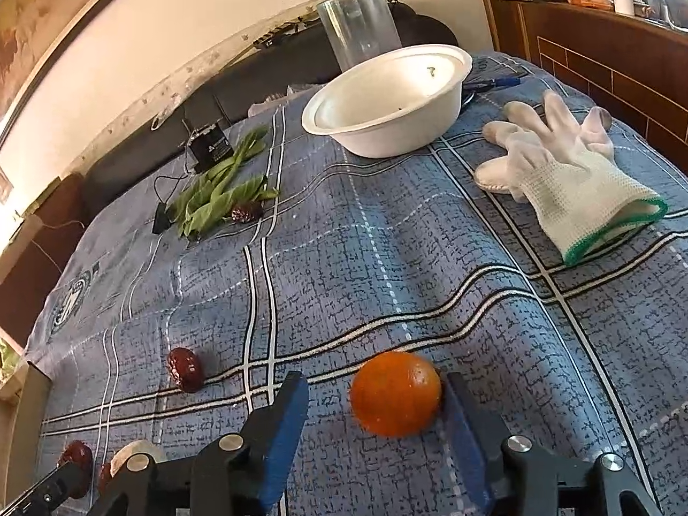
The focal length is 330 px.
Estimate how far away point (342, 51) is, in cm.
30.7
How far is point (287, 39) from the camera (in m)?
0.939
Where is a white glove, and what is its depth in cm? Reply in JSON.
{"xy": [583, 198], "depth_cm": 13.6}
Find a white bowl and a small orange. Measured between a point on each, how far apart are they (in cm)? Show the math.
White bowl: pixel (396, 101), depth ≈ 27.6 cm
Small orange: pixel (396, 392), depth ≈ 10.8 cm
Difference in the image plane ≈ 21.8 cm
Depth difference = 27.6 - 10.8 = 16.8 cm
Total distance = √(difference in the image plane² + depth difference²) = √(21.8² + 16.8²) = 27.5 cm
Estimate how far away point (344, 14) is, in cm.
26.5
